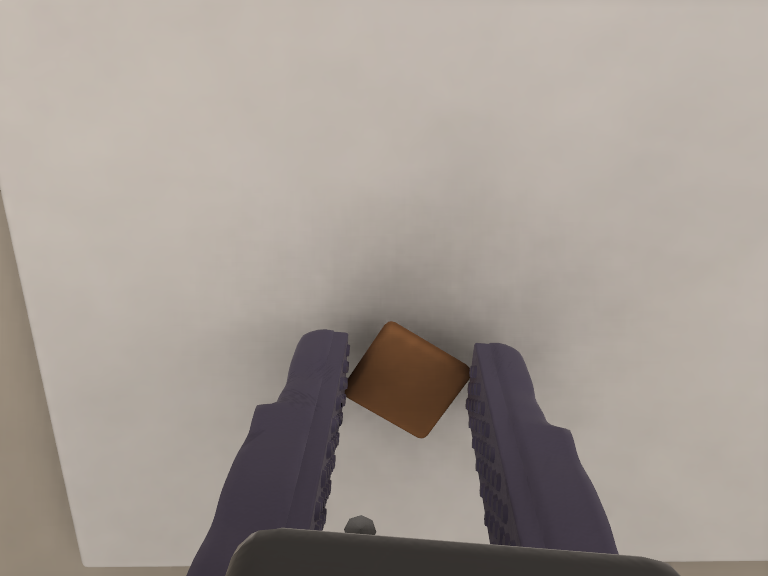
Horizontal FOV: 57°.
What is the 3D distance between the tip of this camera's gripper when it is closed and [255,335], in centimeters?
4.3

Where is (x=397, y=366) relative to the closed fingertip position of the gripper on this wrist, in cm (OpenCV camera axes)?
(-0.3, -0.1, -0.4)

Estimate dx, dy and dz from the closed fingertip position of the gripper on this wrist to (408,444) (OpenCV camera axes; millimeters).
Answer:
(1, 23, 25)

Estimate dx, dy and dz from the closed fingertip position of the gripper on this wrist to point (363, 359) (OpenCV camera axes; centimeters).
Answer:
(-1.1, -0.2, -0.3)

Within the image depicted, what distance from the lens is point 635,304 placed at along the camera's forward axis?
17.7cm

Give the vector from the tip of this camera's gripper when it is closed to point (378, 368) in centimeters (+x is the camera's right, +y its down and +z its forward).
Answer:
(-0.7, 0.0, -0.3)

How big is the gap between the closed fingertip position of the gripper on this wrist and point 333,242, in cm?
3.6

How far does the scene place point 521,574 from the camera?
0.150ft

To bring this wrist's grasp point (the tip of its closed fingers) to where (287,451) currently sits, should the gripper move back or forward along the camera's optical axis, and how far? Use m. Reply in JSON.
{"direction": "back", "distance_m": 0.054}

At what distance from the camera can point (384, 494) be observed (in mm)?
198

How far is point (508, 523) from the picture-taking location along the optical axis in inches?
4.24

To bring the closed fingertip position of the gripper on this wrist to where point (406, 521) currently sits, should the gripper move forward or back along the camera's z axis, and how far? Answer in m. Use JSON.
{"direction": "forward", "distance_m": 0.033}

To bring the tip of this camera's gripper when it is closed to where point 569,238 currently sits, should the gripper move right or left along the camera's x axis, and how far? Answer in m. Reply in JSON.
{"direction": "right", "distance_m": 0.039}

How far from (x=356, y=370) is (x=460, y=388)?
2.5 cm

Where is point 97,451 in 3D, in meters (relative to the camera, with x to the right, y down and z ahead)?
(-0.080, 0.045, 0.196)

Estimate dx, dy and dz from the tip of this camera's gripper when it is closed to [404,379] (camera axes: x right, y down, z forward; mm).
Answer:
(-1, 2, -3)

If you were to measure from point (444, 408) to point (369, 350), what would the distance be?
0.023m

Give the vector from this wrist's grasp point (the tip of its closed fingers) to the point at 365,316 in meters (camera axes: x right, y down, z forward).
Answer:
(-0.011, -0.012, 0.013)

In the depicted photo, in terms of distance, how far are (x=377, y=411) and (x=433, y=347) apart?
21 millimetres

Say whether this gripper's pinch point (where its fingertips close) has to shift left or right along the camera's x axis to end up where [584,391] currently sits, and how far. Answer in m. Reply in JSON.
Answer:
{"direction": "right", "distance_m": 0.047}
